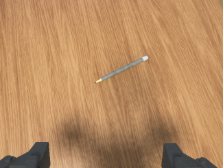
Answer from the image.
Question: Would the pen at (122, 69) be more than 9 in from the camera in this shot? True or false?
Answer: true

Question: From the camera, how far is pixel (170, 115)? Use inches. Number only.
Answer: 15.1

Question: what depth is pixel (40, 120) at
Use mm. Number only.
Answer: 370

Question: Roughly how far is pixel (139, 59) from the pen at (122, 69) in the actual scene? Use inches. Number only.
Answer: 1.4

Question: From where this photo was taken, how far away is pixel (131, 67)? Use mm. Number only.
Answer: 408

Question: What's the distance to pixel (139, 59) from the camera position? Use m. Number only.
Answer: 0.406

